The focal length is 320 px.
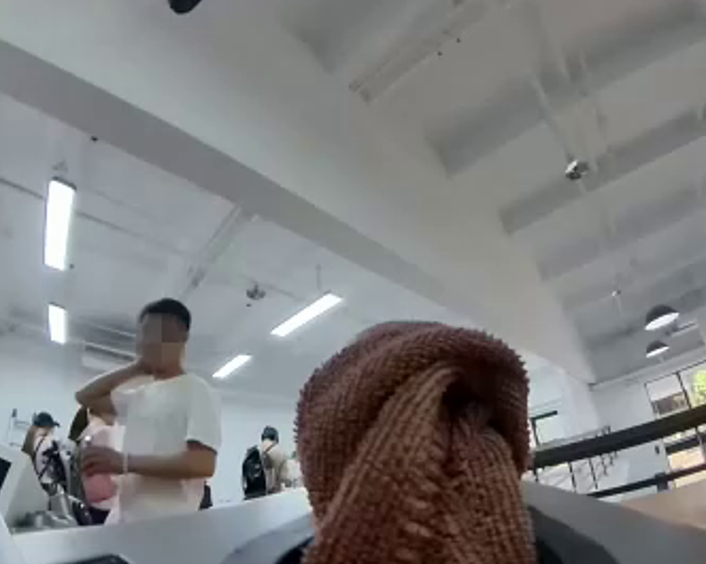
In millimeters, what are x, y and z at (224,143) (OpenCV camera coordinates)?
(-535, -560, 1283)

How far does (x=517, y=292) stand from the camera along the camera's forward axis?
3373mm

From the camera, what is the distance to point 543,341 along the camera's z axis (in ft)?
11.554

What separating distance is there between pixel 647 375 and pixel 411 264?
7531 millimetres

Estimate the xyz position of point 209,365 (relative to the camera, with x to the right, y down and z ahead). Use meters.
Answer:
(-3.167, 1.734, 6.844)

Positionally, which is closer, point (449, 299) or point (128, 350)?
point (449, 299)

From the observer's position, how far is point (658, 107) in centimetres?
222.9

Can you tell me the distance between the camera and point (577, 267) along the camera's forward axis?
4.281 metres

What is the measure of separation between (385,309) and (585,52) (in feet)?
15.079

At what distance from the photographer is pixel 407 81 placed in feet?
7.873

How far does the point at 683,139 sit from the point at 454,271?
3.318 metres

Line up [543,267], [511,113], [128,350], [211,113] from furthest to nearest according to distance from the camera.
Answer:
[128,350]
[543,267]
[511,113]
[211,113]

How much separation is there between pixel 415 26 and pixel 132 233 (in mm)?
3473

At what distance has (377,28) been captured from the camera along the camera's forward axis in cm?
193.2

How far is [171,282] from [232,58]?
3.652m

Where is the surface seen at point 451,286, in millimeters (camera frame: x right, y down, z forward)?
(693, 25, 2201)

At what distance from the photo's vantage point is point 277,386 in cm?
820.3

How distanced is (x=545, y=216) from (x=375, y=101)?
2527 mm

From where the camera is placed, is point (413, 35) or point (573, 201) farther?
point (573, 201)

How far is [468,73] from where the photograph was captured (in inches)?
90.53

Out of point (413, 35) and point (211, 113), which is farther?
point (413, 35)

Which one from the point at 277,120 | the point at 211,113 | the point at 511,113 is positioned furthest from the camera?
the point at 511,113

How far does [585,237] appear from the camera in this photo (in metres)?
4.031
